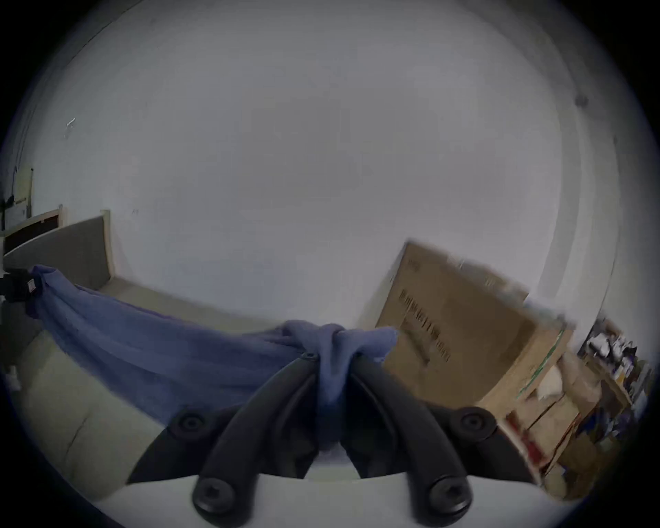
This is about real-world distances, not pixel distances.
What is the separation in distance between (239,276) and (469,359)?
32.30 inches

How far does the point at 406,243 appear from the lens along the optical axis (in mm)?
758

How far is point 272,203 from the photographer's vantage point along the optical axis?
66.5cm

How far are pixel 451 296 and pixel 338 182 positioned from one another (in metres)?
0.522

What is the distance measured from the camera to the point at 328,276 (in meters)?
0.782

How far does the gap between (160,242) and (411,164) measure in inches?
43.92

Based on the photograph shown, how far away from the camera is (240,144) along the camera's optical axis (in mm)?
575

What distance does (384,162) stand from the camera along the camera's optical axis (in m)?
0.640

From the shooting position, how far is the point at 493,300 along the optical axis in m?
0.318

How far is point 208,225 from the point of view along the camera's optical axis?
0.666 meters

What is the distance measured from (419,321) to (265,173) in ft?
2.391

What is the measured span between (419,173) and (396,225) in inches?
9.11

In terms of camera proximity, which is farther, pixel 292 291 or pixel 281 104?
pixel 292 291

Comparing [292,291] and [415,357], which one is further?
[292,291]

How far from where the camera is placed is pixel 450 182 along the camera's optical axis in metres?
0.672

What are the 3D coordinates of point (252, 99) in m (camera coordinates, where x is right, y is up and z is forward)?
(-0.287, 0.610, 0.516)

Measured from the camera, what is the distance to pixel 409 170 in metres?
0.653

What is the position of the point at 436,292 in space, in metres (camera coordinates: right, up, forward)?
(0.319, -0.083, 0.527)

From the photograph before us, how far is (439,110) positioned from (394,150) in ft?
1.034

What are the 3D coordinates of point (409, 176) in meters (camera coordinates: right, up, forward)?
(0.304, 0.338, 0.660)
